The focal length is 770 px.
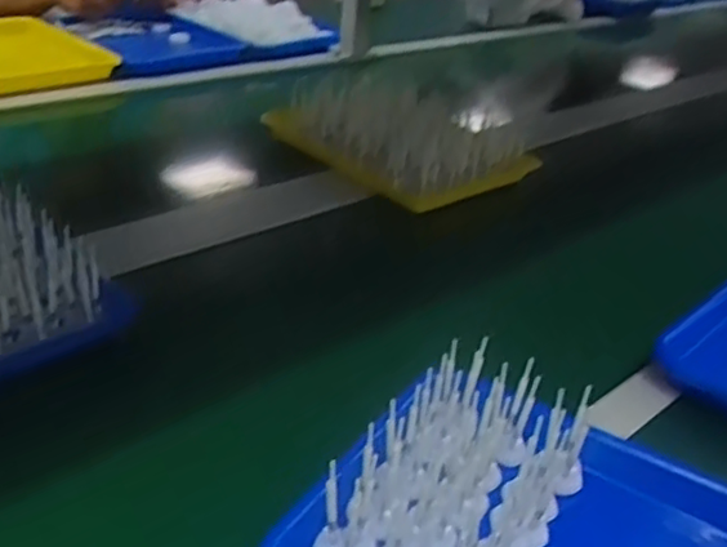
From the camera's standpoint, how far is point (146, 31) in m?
1.443

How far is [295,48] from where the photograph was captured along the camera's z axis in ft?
4.486

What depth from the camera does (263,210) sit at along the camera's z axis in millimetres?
1086

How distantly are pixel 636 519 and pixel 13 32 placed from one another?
1.253 metres

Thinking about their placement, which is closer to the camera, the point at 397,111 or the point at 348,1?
the point at 397,111

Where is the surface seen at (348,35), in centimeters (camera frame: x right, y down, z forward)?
(-2.7, -43.9, 141.5)

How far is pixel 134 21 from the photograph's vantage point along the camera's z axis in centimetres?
145.4

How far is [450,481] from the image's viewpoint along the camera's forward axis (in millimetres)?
516

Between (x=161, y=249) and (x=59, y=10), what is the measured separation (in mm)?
612

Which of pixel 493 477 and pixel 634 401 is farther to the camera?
pixel 634 401

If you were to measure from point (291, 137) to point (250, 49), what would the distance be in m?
0.432

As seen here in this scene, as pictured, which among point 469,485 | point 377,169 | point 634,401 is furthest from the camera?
point 377,169

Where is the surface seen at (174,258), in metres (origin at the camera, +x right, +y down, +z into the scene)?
(-0.277, -0.022, 1.122)

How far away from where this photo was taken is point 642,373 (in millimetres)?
700

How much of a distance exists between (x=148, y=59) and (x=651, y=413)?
107.1 cm

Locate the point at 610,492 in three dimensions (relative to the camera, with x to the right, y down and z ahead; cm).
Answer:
(18.1, 16.0, 56.3)

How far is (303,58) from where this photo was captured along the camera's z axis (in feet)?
4.547

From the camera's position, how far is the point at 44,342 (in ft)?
1.989

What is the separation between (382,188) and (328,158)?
3.23 inches

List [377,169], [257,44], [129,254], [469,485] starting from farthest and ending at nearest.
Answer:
1. [257,44]
2. [129,254]
3. [377,169]
4. [469,485]

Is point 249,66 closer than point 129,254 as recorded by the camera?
No

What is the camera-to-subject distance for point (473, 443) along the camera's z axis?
53.5cm

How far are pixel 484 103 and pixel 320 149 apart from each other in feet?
3.317
